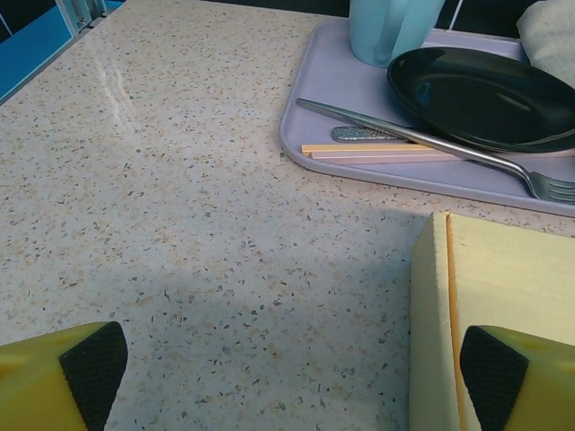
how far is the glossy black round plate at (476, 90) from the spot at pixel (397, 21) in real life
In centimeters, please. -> ~8.5 cm
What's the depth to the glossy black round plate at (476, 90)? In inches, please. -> ~11.1 in
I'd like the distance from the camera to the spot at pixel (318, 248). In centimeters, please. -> ~19.7 cm
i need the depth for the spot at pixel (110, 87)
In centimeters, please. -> ~28.8 cm
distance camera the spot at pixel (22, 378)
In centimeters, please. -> ~6.2 cm
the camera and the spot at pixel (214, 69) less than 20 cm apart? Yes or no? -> No
